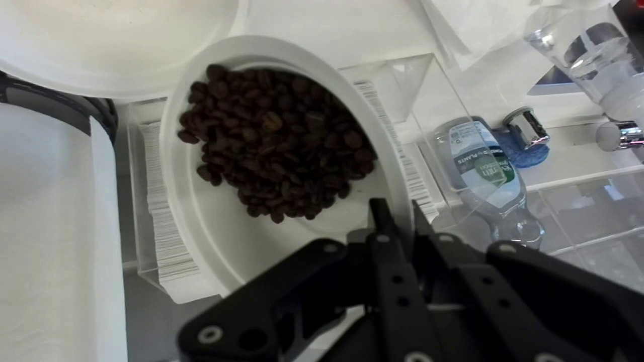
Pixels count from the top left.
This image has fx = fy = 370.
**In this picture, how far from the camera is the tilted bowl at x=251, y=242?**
approx. 9.1 in

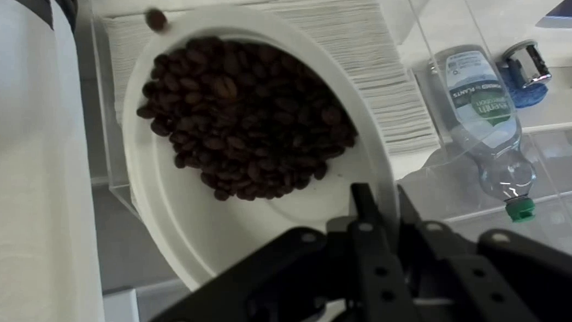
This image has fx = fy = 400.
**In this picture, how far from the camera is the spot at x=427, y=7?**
approx. 16.1 in

